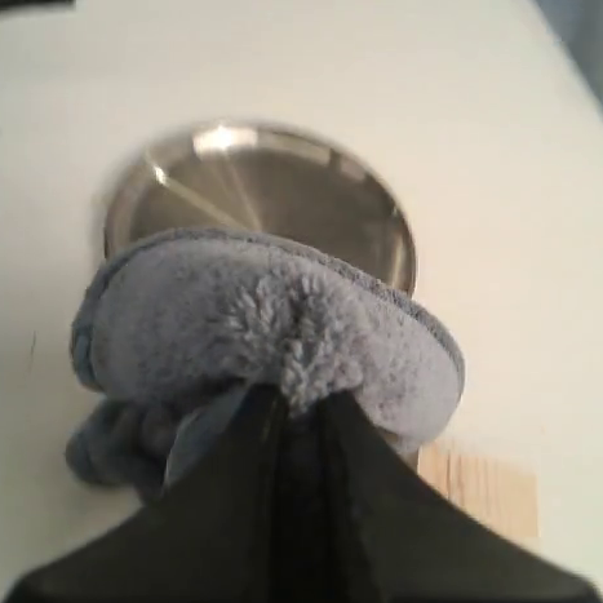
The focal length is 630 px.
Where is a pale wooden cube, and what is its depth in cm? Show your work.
Position in the image: (480, 488)
Edge pixels: (420, 456), (538, 514)
Size in the image = √((538 − 420)² + (514 − 456)²) = 131 px
Actual size ≈ 8.2 cm
Depth = focal length × actual size ÷ size in the image = 630 × 8.2 ÷ 131 = 39.4 cm
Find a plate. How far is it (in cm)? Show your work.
Position in the image: (267, 187)
Edge pixels: (118, 181), (405, 217)
Size in the image = √((405 − 118)² + (217 − 181)²) = 289 px
Actual size ≈ 25.7 cm
Depth = focal length × actual size ÷ size in the image = 630 × 25.7 ÷ 289 = 56.0 cm
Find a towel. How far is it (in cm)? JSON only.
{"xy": [267, 323], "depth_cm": 13.1}
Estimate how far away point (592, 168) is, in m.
0.681
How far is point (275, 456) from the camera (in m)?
0.090
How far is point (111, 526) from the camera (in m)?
0.422
